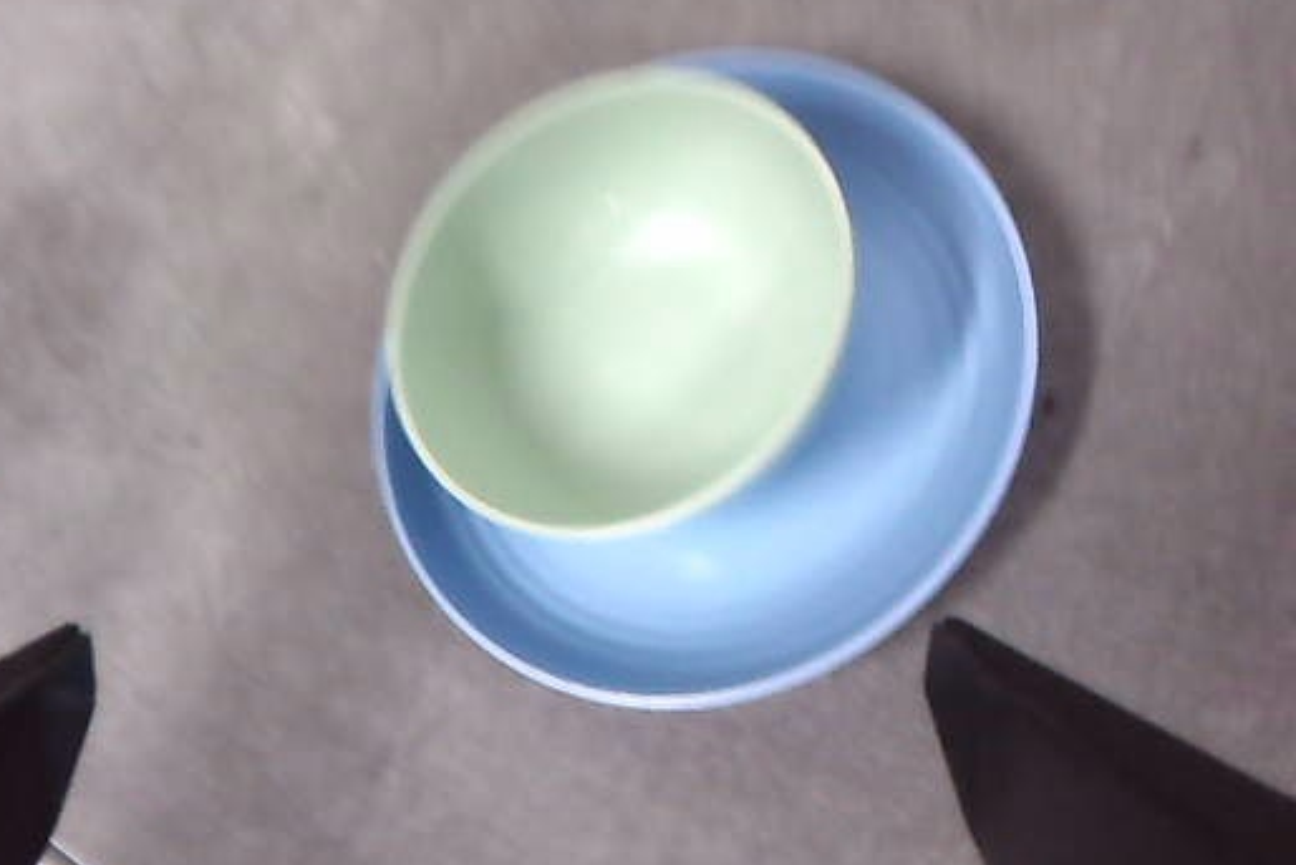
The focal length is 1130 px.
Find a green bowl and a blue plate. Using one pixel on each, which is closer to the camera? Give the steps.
Green bowl: pixel (621, 301), depth ~ 36.6 cm
Blue plate: pixel (732, 603), depth ~ 32.1 cm
Comparison: 32.1 < 36.6
Answer: blue plate
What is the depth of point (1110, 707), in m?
0.100
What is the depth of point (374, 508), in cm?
39.4
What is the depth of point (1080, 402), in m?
0.304
